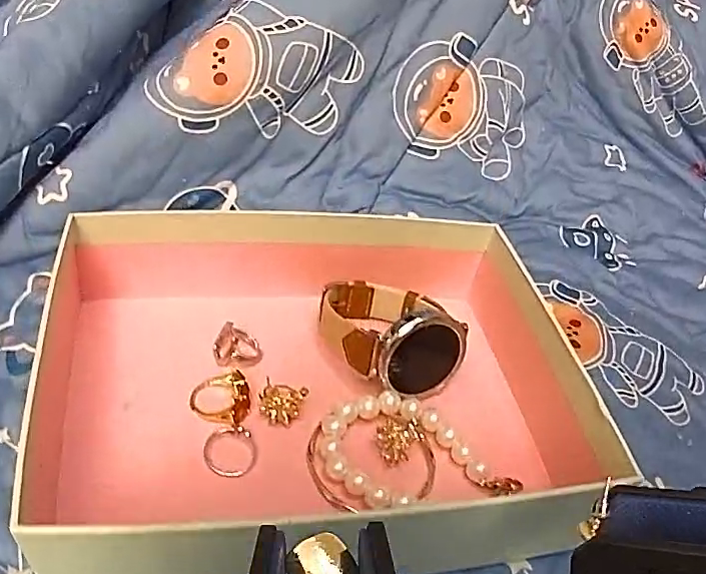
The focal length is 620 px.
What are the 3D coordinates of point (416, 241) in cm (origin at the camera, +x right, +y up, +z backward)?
(3.0, 2.2, -28.8)

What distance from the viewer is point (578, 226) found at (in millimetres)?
408

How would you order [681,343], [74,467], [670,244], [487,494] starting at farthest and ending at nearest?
[670,244] > [681,343] > [487,494] > [74,467]

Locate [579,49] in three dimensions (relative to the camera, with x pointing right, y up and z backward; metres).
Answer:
(0.169, 0.183, -0.418)

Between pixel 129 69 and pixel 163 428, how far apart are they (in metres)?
0.213

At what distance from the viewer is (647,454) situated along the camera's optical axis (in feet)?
0.833

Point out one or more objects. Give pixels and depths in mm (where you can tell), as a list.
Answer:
- wide gold ring [320,569]
- watch [413,345]: 242 mm
- blue astronaut-bear quilt [427,40]: 348 mm
- pearl bracelet [397,456]

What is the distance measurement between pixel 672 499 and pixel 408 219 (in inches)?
7.16

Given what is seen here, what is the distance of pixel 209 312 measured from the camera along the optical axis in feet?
0.899

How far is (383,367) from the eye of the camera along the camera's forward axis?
0.242 meters

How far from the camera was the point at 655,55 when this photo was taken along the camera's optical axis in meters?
0.424

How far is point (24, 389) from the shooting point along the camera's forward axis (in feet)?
0.714

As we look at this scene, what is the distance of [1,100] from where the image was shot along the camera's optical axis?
0.242 metres

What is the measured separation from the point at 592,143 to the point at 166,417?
36.3 cm

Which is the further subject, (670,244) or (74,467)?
(670,244)

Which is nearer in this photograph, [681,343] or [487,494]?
[487,494]

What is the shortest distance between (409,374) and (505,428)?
50 mm

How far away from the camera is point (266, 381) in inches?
9.79
